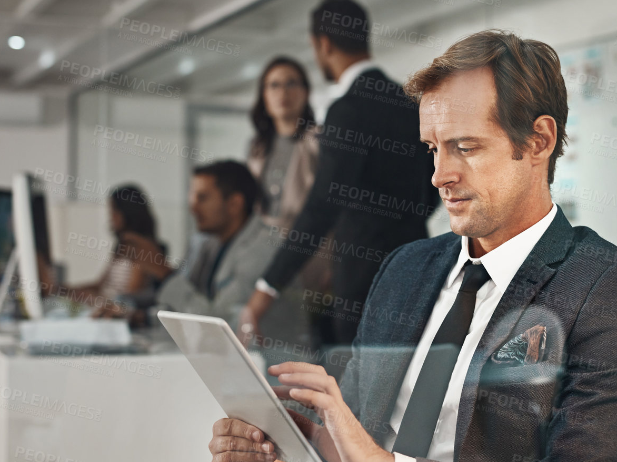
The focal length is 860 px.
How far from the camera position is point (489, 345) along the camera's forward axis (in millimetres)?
1124

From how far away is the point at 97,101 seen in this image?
5.43m

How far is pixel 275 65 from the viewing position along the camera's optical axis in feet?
11.2

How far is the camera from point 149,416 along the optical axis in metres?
2.39

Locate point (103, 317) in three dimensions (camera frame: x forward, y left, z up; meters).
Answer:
(2.83, 0.67, -0.29)

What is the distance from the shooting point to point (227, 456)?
1.12 m

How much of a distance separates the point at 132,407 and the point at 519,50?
1.66m

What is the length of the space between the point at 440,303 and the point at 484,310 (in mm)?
104

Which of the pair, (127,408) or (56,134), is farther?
(56,134)

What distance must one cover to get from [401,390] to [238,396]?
0.32 meters

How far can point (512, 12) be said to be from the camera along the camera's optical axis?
9.88ft

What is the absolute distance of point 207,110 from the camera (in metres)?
5.32

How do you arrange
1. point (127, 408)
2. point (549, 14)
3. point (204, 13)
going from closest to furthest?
point (127, 408) → point (549, 14) → point (204, 13)

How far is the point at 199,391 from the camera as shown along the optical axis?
2176mm

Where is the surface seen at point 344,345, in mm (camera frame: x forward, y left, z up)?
(1748, -74, -235)

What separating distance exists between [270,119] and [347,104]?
904 millimetres

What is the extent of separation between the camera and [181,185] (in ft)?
17.9

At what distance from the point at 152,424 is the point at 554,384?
1.57 metres

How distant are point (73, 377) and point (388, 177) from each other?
3.39ft

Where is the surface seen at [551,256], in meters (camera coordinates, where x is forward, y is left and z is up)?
(1.12, -0.32, -0.03)

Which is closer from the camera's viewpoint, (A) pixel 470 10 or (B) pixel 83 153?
(A) pixel 470 10

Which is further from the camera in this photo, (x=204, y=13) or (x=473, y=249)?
(x=204, y=13)

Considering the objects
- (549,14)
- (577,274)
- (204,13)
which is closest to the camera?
(577,274)
